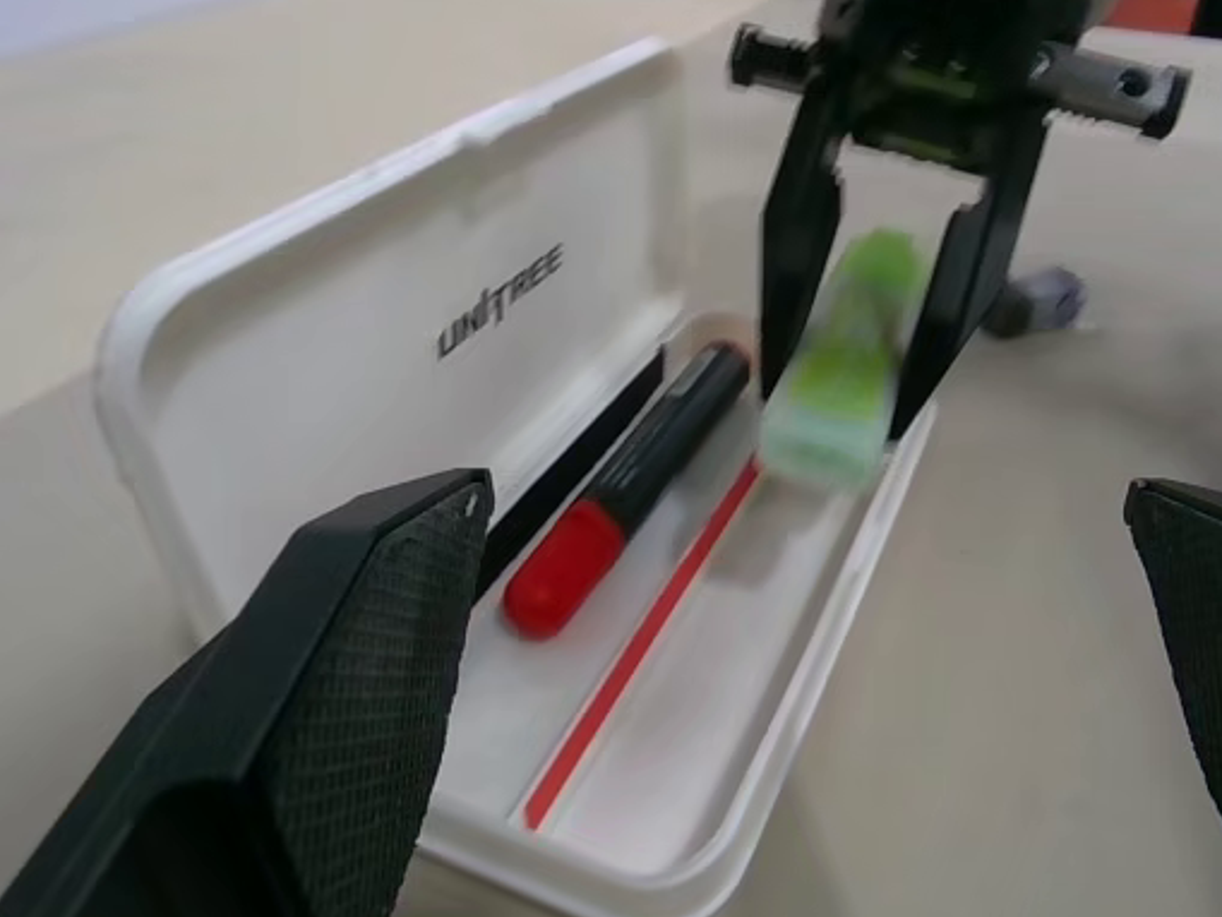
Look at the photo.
From the camera, how far is the black-barrelled red-capped marker seen at (618,495)? Use millimetres. Tell me briefly. Answer: Depth: 240 mm.
closest to cam between the lime-green marker seen at (843,363) and the open white plastic pencil case seen at (344,373)? Answer in a sentence. Answer: It looks like the open white plastic pencil case is nearer.
Can you estimate how wide the black-barrelled red-capped marker seen at (618,495) actually is? Use millimetres. Tell me briefly. Answer: Looks like 17 mm.
